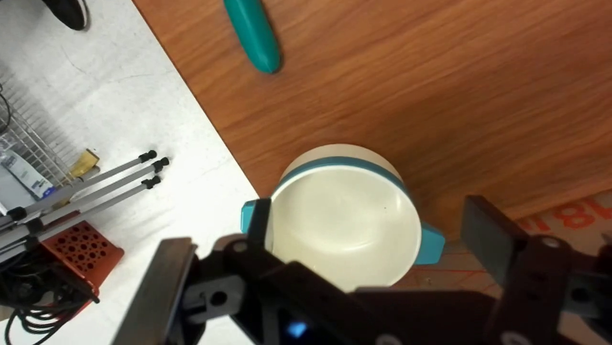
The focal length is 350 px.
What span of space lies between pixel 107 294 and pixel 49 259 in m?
0.42

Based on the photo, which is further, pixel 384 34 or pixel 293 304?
pixel 384 34

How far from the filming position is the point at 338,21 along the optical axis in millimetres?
280

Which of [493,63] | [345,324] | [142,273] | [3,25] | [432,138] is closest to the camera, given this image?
[345,324]

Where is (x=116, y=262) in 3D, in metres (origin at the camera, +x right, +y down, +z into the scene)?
(-0.731, 0.340, 1.342)

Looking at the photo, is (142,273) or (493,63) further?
(142,273)

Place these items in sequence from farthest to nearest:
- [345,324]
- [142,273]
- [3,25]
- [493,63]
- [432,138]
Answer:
1. [142,273]
2. [3,25]
3. [432,138]
4. [493,63]
5. [345,324]

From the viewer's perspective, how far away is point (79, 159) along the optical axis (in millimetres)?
1229

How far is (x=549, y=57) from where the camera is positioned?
273mm

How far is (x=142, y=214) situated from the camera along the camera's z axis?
1310 mm

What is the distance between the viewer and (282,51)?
295mm

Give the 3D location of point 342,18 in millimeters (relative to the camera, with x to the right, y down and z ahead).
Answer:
(28, -123, 279)

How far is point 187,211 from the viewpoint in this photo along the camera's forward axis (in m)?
1.28

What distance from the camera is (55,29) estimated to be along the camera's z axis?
105.4 centimetres

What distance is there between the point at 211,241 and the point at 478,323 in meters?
1.33

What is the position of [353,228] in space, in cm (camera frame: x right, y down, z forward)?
(4.3, 5.2, 33.1)

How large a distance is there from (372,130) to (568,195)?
0.618 ft

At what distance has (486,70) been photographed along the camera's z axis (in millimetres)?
283

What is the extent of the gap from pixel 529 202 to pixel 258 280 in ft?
1.05

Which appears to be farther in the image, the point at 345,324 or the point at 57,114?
the point at 57,114

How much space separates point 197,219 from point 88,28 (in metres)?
0.69

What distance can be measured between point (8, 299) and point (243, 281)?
4.718 feet

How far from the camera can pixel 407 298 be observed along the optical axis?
0.09 meters
